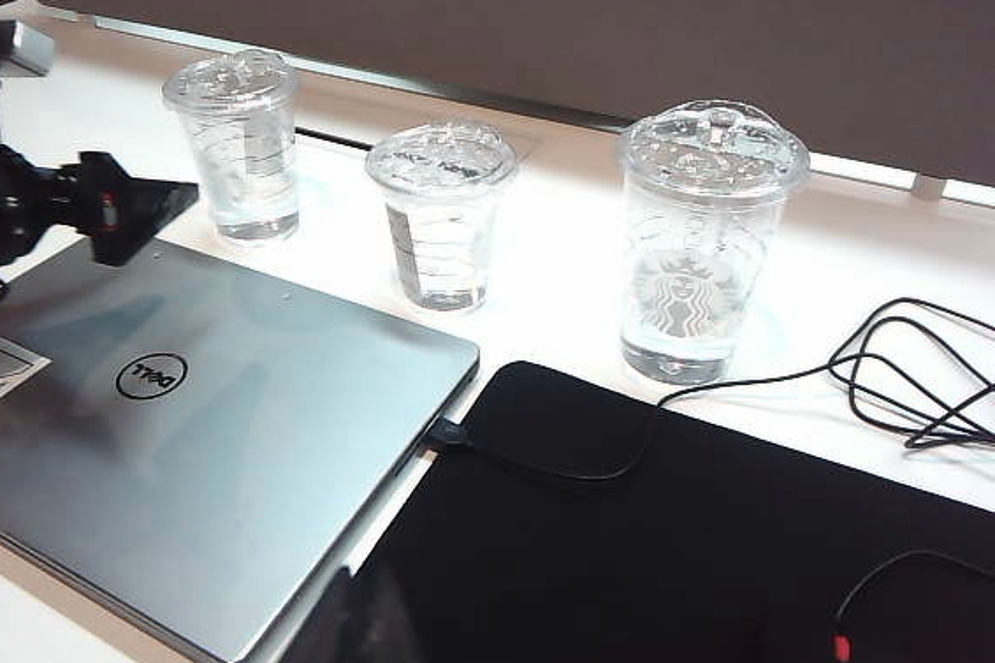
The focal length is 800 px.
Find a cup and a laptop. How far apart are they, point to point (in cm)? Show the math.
Cup: pixel (442, 174), depth ≈ 48.5 cm
Laptop: pixel (173, 424), depth ≈ 43.8 cm
Gap across the image ≈ 20.6 cm
Depth gap = 48.5 − 43.8 = 4.7 cm
Total distance = √(gap across the image² + depth gap²) = √(20.6² + 4.7²) = 21.1 cm
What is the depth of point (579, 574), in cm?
37.2
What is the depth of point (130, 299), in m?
0.532
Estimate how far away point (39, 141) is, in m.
0.790
